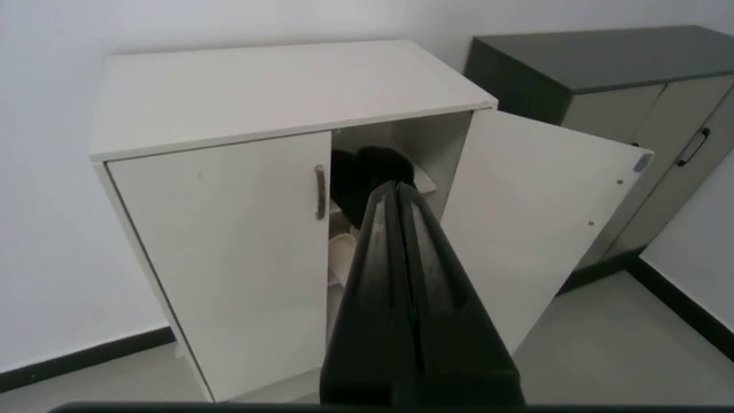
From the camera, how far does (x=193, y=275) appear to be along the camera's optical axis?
0.436 metres

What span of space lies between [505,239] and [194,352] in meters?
0.487

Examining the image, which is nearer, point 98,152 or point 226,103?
point 98,152

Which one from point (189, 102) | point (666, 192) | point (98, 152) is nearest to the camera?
point (98, 152)

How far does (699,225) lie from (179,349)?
1.303 m

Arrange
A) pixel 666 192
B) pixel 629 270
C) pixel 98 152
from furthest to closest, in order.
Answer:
pixel 629 270, pixel 666 192, pixel 98 152

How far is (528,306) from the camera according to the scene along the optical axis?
0.678m

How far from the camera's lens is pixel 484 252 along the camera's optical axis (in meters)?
0.614

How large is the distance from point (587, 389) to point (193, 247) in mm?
947

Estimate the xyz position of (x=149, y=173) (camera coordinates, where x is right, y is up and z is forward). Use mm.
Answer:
(-195, 32, 339)

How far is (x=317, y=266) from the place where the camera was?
52.6 centimetres

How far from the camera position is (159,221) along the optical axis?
14.72 inches

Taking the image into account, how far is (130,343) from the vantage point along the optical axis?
0.820 metres

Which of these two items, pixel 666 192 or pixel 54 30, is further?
pixel 666 192

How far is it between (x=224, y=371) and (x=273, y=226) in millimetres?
305

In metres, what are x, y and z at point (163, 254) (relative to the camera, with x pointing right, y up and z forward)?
(-0.215, -0.047, 0.400)

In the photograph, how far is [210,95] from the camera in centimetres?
40.8

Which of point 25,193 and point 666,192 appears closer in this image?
point 25,193

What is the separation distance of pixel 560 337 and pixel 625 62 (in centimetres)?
68.8

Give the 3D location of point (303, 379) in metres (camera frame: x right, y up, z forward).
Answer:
(-0.135, -0.370, 0.820)

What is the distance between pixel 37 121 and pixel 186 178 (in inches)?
12.50

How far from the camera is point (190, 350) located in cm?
52.4

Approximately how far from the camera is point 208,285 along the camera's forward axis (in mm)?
456
